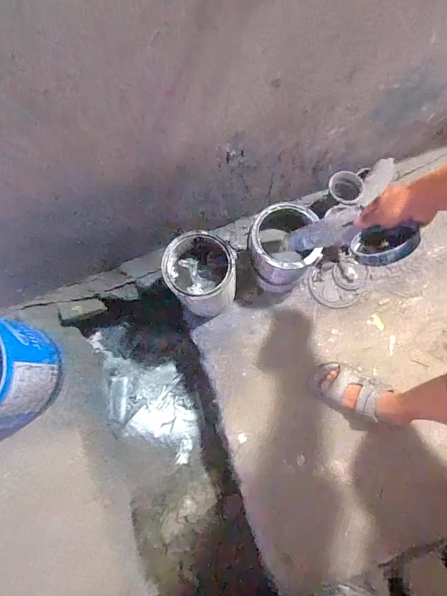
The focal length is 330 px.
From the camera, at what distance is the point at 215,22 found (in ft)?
1.502

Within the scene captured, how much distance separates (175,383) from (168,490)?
0.331 metres

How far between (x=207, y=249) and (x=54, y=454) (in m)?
0.767

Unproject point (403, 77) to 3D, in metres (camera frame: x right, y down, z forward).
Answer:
(0.372, -0.456, 0.685)

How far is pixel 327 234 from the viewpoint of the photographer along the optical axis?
2.140 feet

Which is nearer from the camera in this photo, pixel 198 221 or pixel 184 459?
pixel 198 221

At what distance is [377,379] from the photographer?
2.767 ft

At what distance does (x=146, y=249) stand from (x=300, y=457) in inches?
27.11

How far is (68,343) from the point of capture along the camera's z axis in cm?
114.4

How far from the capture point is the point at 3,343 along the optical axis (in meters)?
0.689

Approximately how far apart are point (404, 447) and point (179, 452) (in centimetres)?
67.2

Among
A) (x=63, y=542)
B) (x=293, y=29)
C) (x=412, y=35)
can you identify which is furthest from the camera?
(x=63, y=542)

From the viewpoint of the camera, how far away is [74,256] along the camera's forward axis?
91.5 centimetres

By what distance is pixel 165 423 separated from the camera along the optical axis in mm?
1068

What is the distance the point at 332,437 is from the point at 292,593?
0.362 meters

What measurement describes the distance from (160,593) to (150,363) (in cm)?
66.1

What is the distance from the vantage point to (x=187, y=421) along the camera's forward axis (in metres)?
1.069

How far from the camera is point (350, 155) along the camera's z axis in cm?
87.6

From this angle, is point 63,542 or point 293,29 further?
point 63,542

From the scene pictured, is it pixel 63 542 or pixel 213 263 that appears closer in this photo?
pixel 213 263

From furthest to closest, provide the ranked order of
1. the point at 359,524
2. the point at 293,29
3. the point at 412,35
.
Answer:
the point at 359,524, the point at 412,35, the point at 293,29

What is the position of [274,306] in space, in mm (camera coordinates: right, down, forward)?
(145, 26, 927)

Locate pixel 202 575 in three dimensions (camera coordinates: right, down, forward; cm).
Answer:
(-6.3, 82.5, 95.0)
